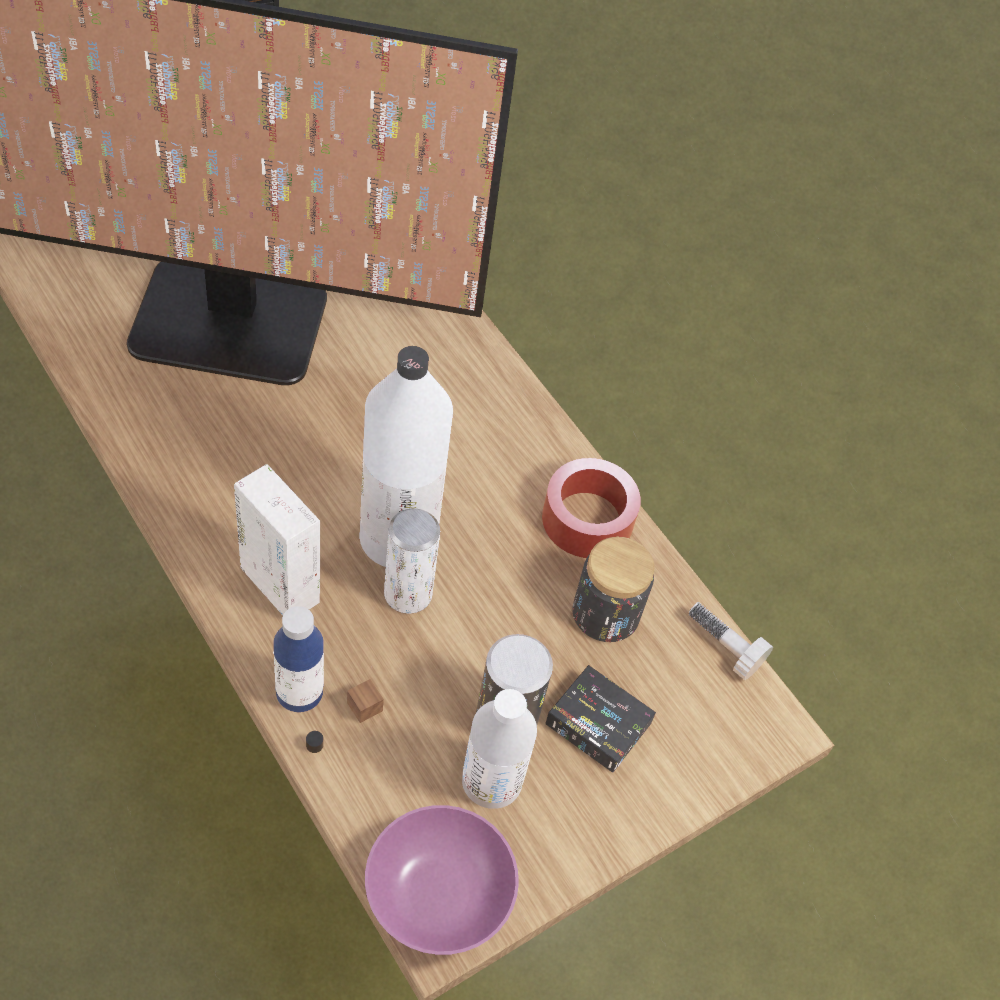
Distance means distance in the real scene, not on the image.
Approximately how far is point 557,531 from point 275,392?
1.270 feet

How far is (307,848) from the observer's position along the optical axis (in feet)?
7.25

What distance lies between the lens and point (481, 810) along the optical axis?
4.783ft

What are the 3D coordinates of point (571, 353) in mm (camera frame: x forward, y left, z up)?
(2836, -140, 288)

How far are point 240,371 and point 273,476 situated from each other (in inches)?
12.13

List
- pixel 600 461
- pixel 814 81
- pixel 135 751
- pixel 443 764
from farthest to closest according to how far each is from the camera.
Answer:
1. pixel 814 81
2. pixel 135 751
3. pixel 600 461
4. pixel 443 764

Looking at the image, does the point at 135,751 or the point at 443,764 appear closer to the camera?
the point at 443,764

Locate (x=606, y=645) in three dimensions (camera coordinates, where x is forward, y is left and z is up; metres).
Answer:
(1.583, -0.117, -0.159)

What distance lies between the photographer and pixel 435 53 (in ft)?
4.65

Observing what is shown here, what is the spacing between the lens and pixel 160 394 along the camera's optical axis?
171.6 centimetres

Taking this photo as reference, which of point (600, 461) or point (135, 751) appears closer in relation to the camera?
point (600, 461)

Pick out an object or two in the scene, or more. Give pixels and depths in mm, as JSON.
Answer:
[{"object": "cube", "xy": [365, 700], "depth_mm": 1484}, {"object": "box", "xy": [278, 540], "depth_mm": 1444}]

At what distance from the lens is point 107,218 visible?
5.464ft

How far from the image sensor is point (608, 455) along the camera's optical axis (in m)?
2.70

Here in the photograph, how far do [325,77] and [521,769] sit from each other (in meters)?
0.72

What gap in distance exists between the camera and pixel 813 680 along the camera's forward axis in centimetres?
247.0

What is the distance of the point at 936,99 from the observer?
3408 mm

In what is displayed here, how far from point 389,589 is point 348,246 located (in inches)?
15.77
